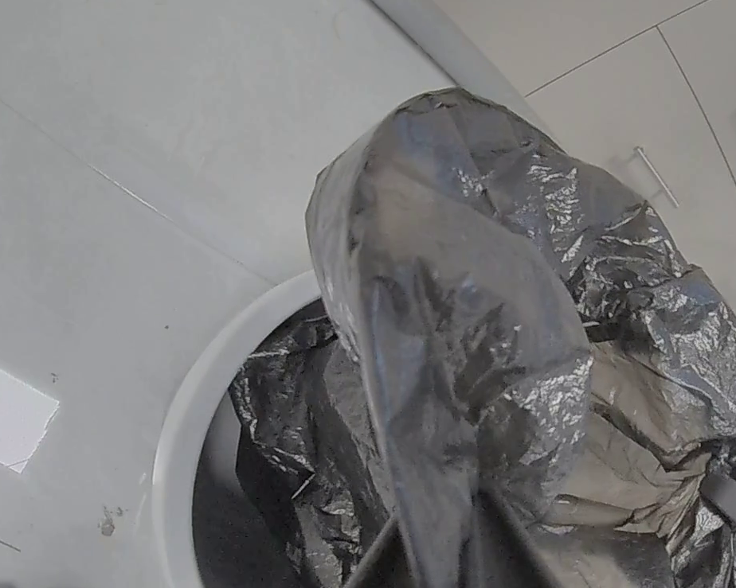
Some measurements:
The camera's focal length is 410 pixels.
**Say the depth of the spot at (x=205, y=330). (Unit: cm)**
37.8 cm

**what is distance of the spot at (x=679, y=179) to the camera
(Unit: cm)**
54.1 cm

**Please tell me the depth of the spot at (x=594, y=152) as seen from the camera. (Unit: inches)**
22.8 in

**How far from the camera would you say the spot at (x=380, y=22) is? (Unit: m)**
0.566 m

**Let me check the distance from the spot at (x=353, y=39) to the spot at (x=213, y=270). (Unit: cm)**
38.7 cm

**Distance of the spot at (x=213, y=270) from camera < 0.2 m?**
No

